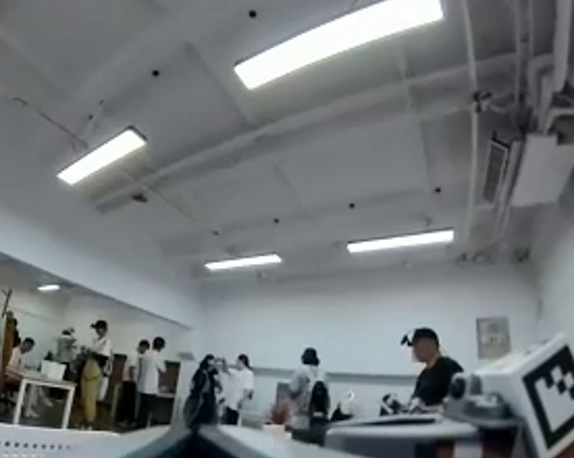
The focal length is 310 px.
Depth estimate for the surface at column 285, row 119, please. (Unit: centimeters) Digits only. 293.1
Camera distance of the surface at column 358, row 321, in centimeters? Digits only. 473.1
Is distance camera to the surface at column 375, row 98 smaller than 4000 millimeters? Yes
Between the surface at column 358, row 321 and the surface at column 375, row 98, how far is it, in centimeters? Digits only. 318.1
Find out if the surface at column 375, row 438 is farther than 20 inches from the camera No
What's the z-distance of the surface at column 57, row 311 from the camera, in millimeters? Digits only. 4501
